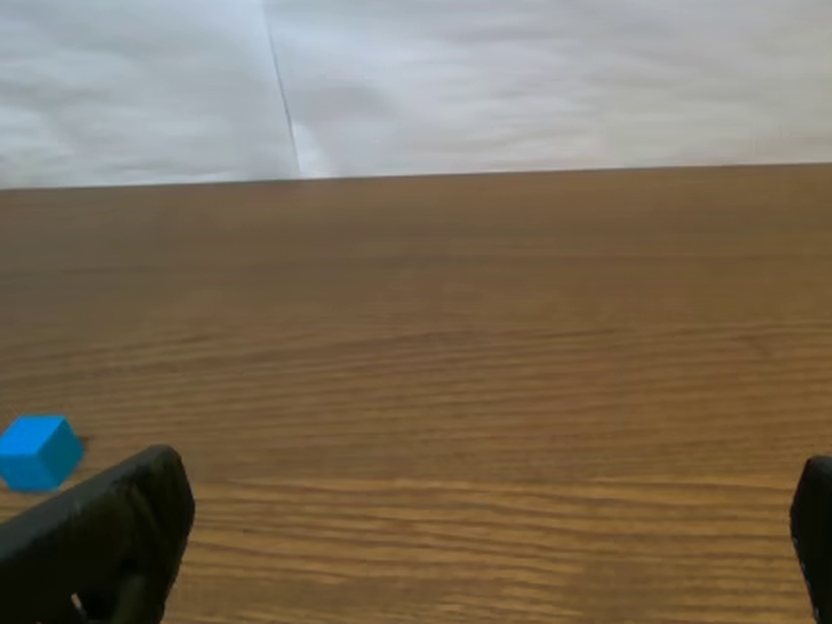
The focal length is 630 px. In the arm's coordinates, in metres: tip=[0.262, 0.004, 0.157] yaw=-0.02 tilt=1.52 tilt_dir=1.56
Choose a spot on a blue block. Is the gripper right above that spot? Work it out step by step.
Blue block: at (33, 454)
Where the gripper would land: below the image
Offset right in the image: about -0.234 m
Offset up in the image: about 0.148 m
Image right, in the arm's axes = (cos(yaw), sin(yaw)) = (cos(-0.02), sin(-0.02)) = (1.000, -0.020)
Image up, in the arm's axes = (-sin(yaw), cos(yaw)) = (0.020, 1.000)
Move = offset right * image right + offset up * image up = -0.234 * (1.000, -0.020) + 0.148 * (0.020, 1.000) = (-0.231, 0.153) m
Target = tip + move = (0.262, 0.004) + (-0.231, 0.153) = (0.031, 0.157) m
Length of the move = sqrt((-0.231)^2 + 0.153^2) = 0.277 m
Lined up (within 0.02 m)? 0.277 >= 0.02, so no
